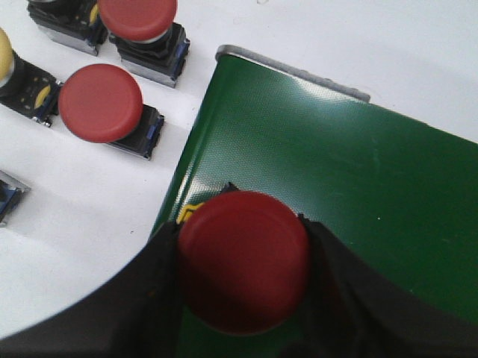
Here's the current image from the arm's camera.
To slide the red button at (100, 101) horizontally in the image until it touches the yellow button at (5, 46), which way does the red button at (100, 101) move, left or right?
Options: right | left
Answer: left
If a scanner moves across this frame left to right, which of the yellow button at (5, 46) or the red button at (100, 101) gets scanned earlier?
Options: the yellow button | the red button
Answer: the yellow button
